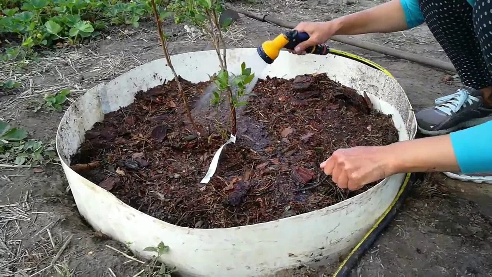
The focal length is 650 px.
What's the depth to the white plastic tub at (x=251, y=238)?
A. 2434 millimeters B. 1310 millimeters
B
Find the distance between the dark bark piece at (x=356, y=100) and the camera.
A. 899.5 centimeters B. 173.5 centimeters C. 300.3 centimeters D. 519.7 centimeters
B
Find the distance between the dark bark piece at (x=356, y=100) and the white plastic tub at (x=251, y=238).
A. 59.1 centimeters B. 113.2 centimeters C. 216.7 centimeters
A
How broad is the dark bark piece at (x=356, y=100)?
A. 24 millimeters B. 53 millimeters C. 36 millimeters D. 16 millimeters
C
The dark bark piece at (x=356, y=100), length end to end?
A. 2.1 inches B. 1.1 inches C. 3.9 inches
C
